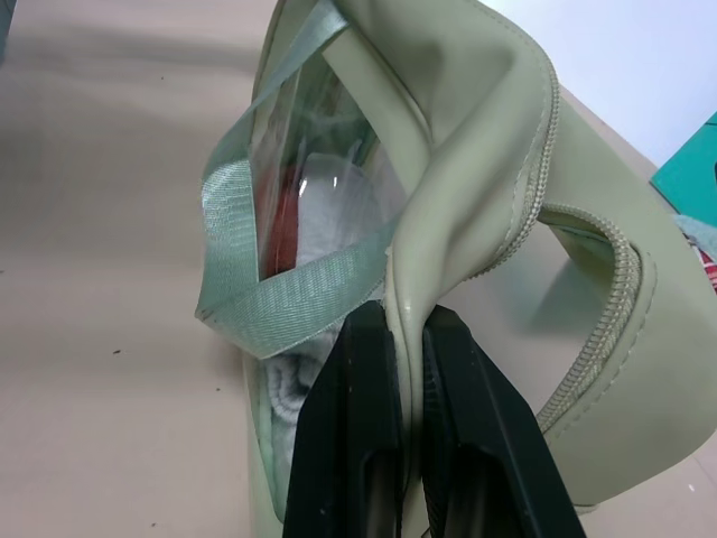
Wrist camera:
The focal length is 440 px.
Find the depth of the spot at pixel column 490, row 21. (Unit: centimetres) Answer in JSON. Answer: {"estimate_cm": 10.6}
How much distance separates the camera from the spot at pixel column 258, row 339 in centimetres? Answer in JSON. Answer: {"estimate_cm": 13.6}
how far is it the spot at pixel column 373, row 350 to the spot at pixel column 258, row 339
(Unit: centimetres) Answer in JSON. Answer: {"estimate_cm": 7.2}
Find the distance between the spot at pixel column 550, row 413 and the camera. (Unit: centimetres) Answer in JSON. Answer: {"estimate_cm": 8.6}
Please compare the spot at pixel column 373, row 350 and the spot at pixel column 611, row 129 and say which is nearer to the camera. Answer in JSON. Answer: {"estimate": "spot at pixel column 373, row 350"}
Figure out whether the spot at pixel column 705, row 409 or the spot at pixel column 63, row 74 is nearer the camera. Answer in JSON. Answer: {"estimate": "spot at pixel column 705, row 409"}
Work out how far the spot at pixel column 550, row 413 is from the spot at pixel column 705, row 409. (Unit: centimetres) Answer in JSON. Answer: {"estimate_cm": 3.3}
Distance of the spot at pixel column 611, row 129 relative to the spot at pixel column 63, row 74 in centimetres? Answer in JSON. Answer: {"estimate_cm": 71.4}
